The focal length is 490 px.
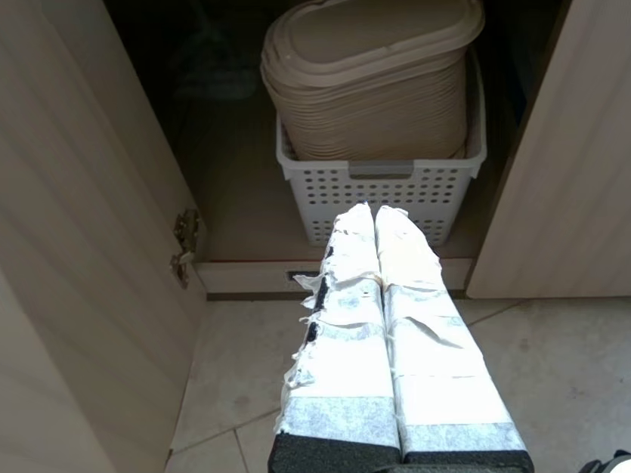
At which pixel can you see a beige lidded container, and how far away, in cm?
(369, 66), 51.9 cm

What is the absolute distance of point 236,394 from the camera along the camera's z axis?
2.359 feet

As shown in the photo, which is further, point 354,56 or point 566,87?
point 354,56

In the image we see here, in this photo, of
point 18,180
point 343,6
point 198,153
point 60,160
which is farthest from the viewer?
point 198,153

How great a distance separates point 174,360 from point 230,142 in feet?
1.384

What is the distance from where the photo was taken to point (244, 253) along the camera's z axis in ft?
2.482

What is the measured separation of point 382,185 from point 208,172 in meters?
0.360

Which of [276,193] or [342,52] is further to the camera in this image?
[276,193]

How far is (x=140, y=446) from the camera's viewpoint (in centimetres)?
56.3

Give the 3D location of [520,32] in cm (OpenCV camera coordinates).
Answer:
(28.8, -28.7, 68.2)

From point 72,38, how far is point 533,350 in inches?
27.51

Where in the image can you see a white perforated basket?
[377, 191]

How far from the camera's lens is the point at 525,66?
644 mm

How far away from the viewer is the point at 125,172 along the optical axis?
0.516 m

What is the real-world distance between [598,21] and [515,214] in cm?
23.7

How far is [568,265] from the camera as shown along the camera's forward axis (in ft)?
2.091

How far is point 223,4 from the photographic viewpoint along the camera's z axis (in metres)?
1.010

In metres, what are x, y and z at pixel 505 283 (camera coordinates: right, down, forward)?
(0.270, 0.067, 0.680)

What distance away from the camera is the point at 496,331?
0.739 m
